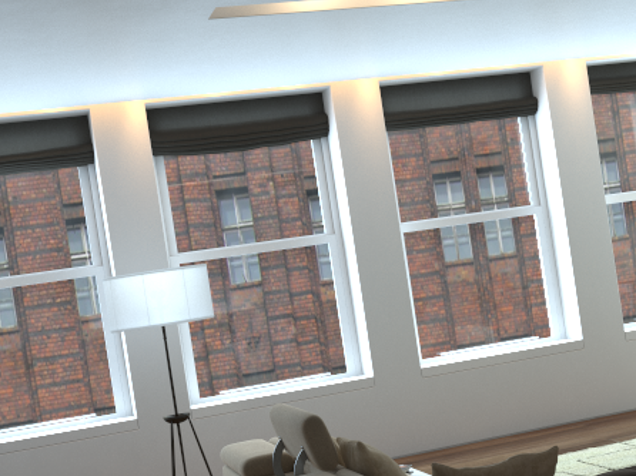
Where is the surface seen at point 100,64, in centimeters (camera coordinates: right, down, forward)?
(-131, -105, 791)

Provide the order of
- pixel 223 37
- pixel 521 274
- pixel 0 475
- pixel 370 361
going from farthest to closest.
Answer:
pixel 521 274
pixel 370 361
pixel 0 475
pixel 223 37

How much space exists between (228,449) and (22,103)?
3331mm

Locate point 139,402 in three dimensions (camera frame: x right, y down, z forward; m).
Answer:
(-1.32, 1.23, 9.59)

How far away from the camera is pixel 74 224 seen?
9933 mm

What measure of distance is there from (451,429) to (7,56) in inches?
186

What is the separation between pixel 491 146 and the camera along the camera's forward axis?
10.7 metres

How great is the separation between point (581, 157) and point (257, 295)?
2.94m

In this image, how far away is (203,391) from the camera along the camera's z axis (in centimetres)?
1003

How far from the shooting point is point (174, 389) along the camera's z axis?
31.7 feet

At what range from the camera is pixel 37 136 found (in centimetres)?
982

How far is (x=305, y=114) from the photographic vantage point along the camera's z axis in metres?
10.3

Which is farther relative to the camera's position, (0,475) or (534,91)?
(534,91)

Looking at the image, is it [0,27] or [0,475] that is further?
[0,475]

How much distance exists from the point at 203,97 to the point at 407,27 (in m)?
2.36

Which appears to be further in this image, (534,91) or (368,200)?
(534,91)

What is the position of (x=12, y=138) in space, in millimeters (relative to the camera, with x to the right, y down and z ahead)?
(-2260, -734, 9777)

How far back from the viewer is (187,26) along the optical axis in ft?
23.3

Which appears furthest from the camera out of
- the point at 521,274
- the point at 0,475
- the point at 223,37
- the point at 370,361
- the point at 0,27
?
the point at 521,274

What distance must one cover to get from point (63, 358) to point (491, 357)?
335cm

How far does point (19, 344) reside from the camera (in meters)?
9.75

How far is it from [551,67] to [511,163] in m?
0.88

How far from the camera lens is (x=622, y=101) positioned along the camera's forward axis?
11.0 m
